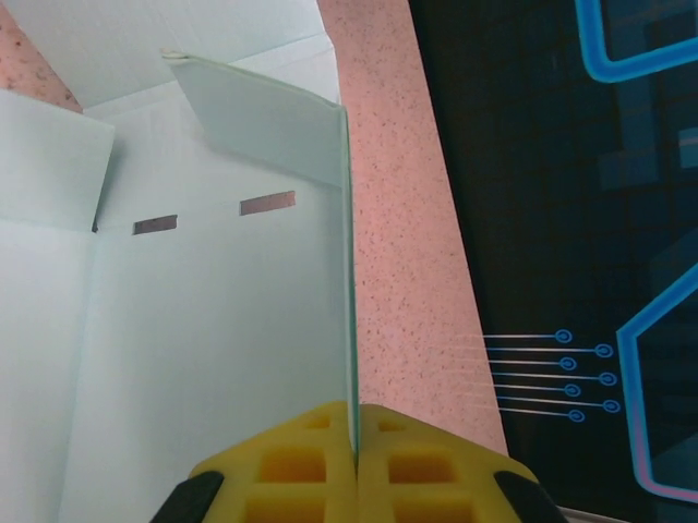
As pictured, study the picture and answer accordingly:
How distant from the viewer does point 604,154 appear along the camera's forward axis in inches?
15.96

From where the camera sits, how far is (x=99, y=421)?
15.4 centimetres

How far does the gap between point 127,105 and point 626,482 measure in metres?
0.640

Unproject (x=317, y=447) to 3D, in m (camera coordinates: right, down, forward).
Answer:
(-0.005, 0.030, 0.071)

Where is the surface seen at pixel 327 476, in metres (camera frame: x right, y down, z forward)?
(-0.003, 0.031, 0.062)

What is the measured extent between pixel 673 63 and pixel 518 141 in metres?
0.135

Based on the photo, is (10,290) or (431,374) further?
(431,374)

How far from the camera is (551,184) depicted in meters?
0.439

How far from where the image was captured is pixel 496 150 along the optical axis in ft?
1.493

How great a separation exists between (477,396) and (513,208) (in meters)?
0.216

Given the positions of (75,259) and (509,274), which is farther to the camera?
(509,274)

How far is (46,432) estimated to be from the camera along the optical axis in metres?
0.149

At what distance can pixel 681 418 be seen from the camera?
0.457m

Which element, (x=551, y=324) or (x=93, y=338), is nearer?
(x=93, y=338)

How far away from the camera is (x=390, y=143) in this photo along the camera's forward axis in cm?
36.9

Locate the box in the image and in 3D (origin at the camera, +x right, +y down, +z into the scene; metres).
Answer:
[196, 328], at (-0.054, 0.022, 0.151)

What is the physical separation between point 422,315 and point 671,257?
250 millimetres

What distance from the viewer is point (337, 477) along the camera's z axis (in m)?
0.062
